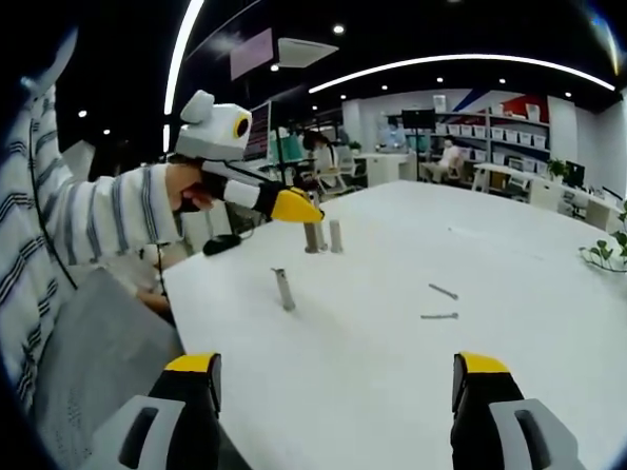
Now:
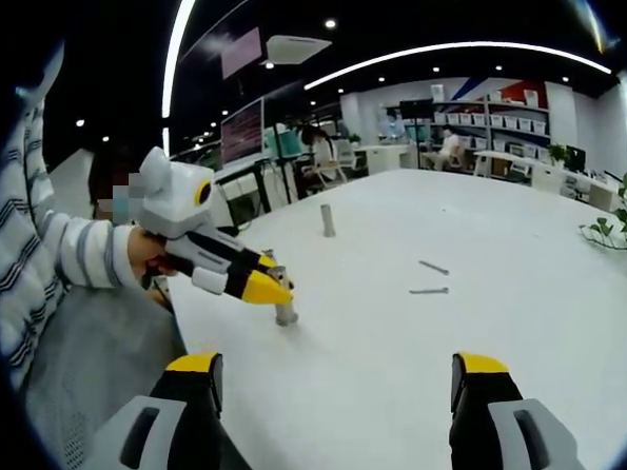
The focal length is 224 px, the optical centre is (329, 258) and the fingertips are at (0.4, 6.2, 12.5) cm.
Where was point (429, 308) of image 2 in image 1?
[438, 332]
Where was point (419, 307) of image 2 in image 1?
[429, 331]
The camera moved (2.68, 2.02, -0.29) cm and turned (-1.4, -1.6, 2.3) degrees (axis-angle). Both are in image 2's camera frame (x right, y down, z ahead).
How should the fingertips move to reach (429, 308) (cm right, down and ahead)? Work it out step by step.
Match in image 1: (438, 332)
Lens distortion: too large to triangulate
Estimated depth ~ 24.2 cm
Right of the camera ~ 11.8 cm
Down from the camera ~ 5.9 cm
From the fingertips = (right, down, depth) - fingertips = (11.8, 5.9, 24.2) - (0.4, 6.2, 12.5) = (11.4, -0.3, 11.7) cm
Between the fingers? no
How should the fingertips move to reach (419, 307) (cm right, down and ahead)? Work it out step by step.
Match in image 1: (429, 331)
Lens distortion: too large to triangulate
Estimated depth ~ 24.6 cm
Right of the camera ~ 10.6 cm
Down from the camera ~ 5.9 cm
From the fingertips = (right, down, depth) - fingertips = (10.6, 5.9, 24.6) - (0.4, 6.2, 12.5) = (10.2, -0.3, 12.1) cm
Between the fingers? no
